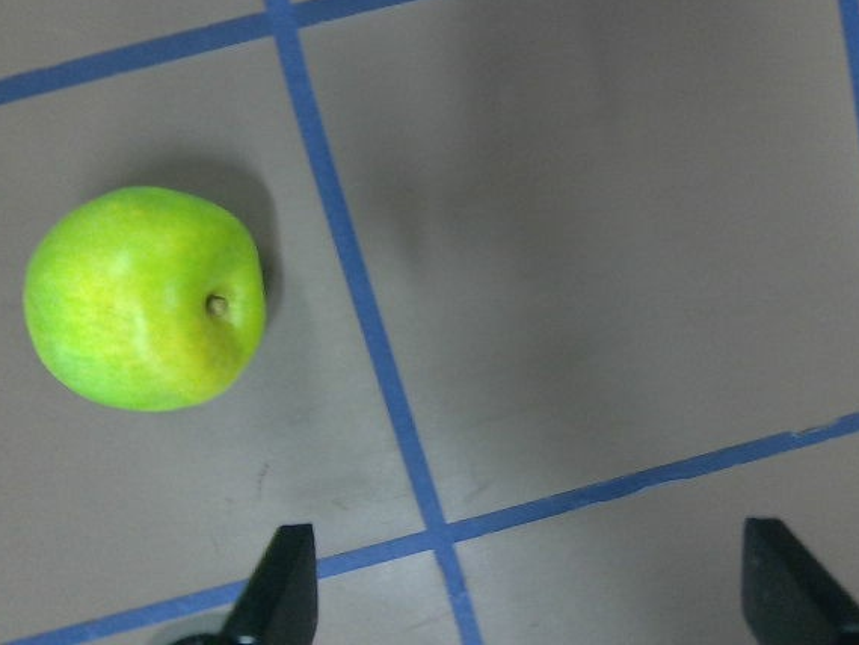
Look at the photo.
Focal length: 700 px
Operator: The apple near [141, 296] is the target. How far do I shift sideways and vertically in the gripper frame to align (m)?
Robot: Shift 0.124 meters to the left and 0.045 meters up.
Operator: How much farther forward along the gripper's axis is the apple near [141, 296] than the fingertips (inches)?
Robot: 3.2 inches more.
